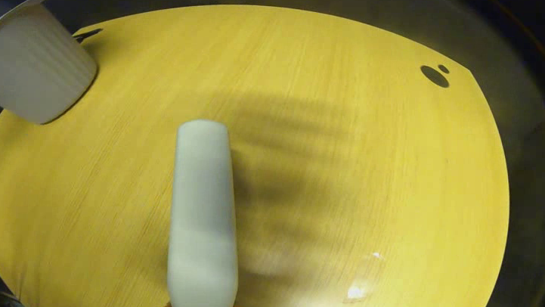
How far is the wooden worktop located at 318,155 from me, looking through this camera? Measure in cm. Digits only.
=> 22.6
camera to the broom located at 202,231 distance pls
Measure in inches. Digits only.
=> 4.0
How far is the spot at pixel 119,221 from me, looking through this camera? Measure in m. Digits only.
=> 0.193
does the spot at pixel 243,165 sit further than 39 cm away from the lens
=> no
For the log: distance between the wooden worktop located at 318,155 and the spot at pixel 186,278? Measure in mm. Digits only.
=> 172
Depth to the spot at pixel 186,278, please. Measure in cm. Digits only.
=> 8.5
